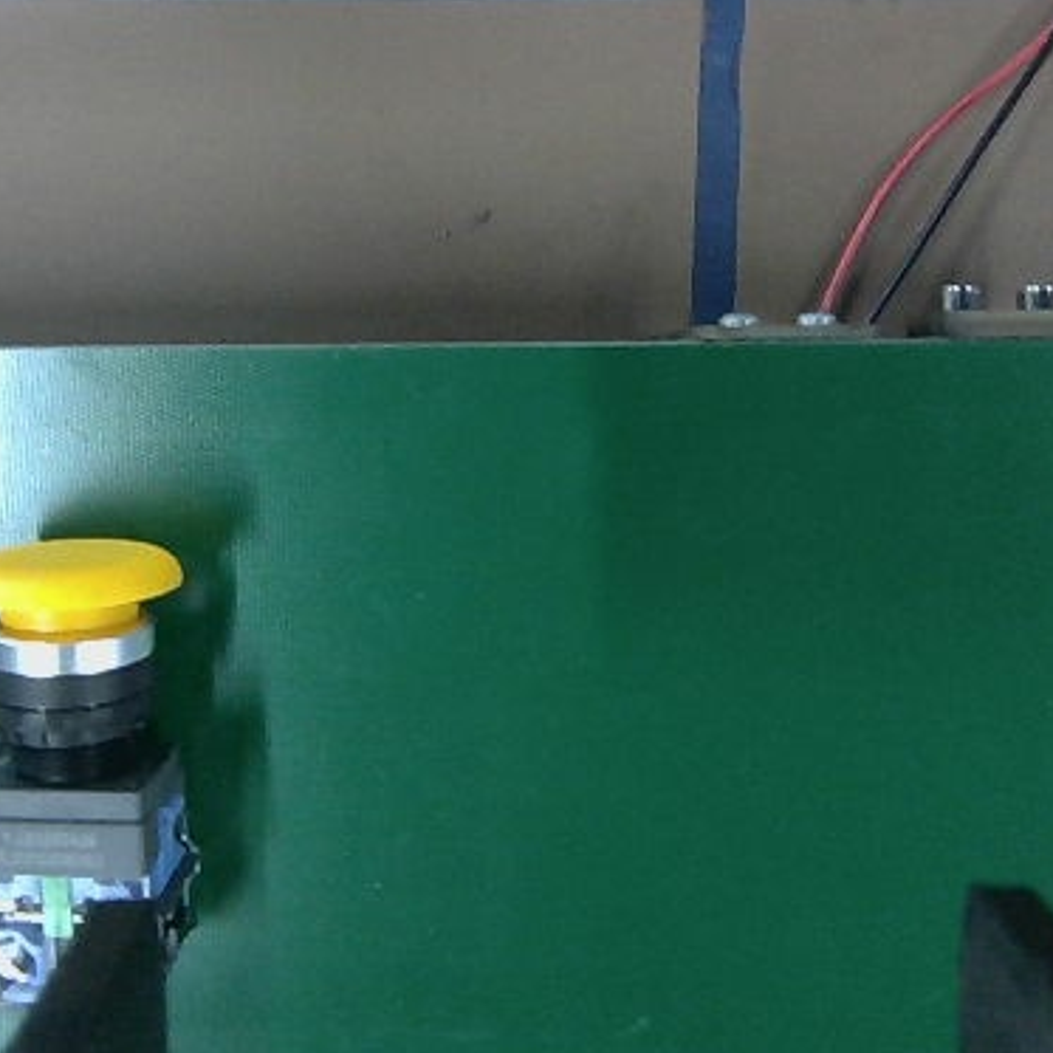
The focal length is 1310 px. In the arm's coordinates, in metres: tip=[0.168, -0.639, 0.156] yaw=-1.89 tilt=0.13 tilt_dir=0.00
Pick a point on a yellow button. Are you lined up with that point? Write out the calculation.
Yellow button: pixel (71, 588)
Spot straight below the gripper: (541, 755)
Gap right in the image ≈ -0.081 m
Gap up in the image ≈ 0.036 m
Image right, in the arm's axes = (cos(yaw), sin(yaw)) = (cos(-1.89), sin(-1.89)) = (-0.314, -0.949)
Image up, in the arm's axes = (-sin(yaw), cos(yaw)) = (0.949, -0.314)
Move = gap right · image right + gap up · image up = -0.081 · (-0.314, -0.949) + 0.036 · (0.949, -0.314) = (0.060, 0.066) m
New position = tip + move = (0.168, -0.639) + (0.060, 0.066) = (0.228, -0.573) m
Distance to move = √(0.060² + 0.066²) = 0.089 m
Lined up (within 0.02 m)? 0.089 ≥ 0.02, so no
